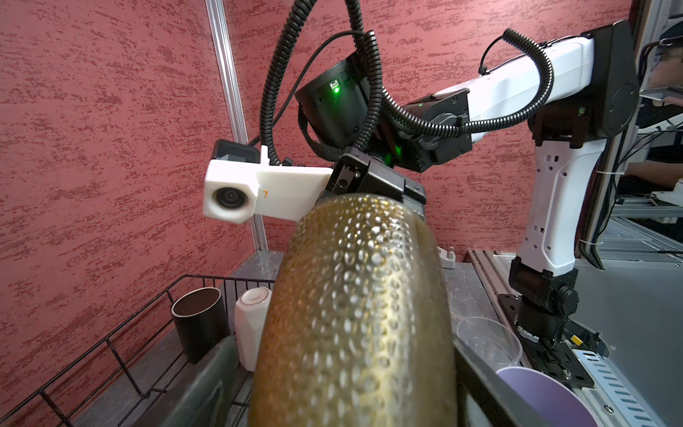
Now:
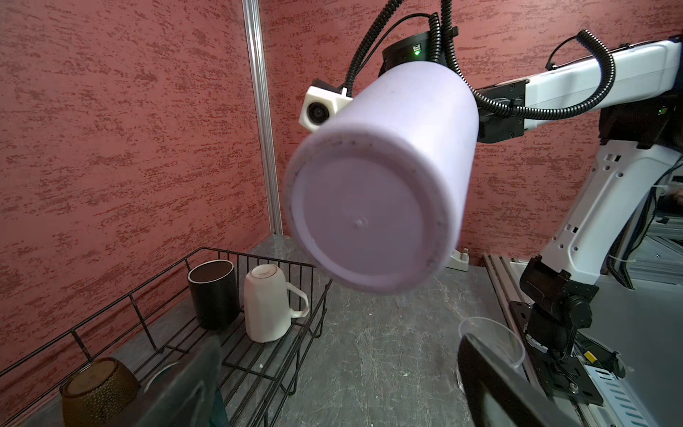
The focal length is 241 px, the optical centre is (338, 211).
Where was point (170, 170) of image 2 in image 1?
[143, 197]
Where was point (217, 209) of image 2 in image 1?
[197, 232]
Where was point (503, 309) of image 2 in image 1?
[493, 302]
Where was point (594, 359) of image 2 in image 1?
[580, 342]
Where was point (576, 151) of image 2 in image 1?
hidden
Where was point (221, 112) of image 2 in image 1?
[193, 130]
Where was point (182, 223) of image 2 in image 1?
[160, 252]
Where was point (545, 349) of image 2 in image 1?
[537, 339]
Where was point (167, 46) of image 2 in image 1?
[130, 66]
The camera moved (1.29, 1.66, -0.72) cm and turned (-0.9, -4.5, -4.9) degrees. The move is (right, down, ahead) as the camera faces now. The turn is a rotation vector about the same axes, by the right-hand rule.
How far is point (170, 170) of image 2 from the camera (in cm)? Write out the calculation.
Same point in image 1: (143, 197)
Lens distortion: small
With the camera's turn undone = (143, 197) rotated by (0.9, 4.5, 4.9) degrees = (174, 179)
Parallax in y = 179 - 170 = 9 px, too small to triangulate
Depth by eye ≈ 54.4 cm
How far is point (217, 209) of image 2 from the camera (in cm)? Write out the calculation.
Same point in image 1: (197, 232)
Lens distortion: small
With the camera's turn undone = (197, 232) rotated by (0.9, 4.5, 4.9) degrees = (220, 217)
Parallax in y = 217 - 209 = 8 px, too small to triangulate
Depth by eye ≈ 68.7 cm
